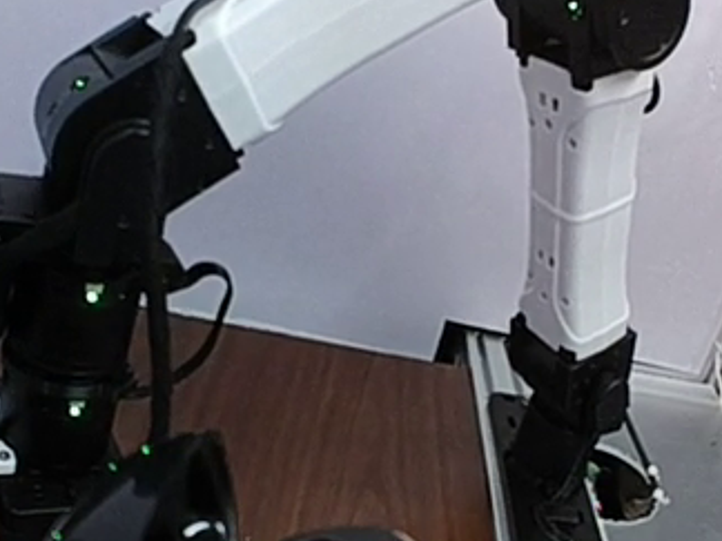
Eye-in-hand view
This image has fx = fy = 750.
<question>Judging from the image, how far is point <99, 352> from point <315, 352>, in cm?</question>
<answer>It's about 40.1 centimeters.</answer>
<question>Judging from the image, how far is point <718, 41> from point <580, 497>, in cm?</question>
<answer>It's about 42.9 centimeters.</answer>
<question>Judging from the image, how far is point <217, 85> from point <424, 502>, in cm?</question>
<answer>It's about 37.2 centimeters.</answer>
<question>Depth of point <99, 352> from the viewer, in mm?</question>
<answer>Maybe 299 millimeters.</answer>
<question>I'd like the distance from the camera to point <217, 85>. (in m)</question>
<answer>It's 0.268 meters away.</answer>
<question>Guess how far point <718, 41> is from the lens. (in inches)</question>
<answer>Looks like 24.5 inches.</answer>
